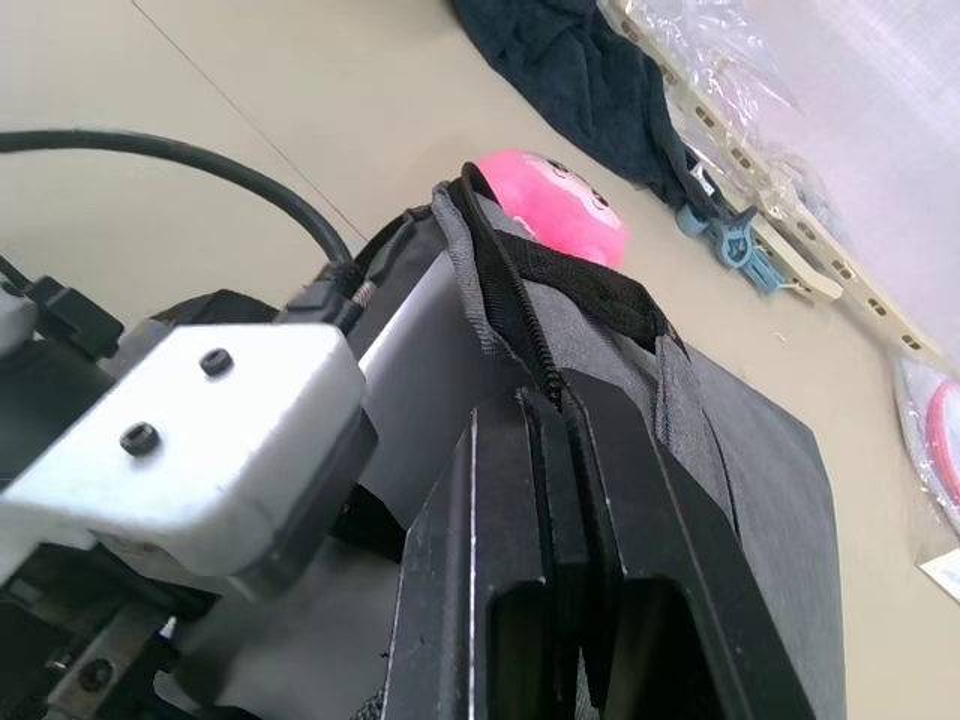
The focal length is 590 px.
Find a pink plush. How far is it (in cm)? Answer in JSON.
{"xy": [545, 195], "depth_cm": 31.5}
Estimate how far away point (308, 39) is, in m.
0.361
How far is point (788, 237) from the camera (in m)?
0.504
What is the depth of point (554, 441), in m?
0.074
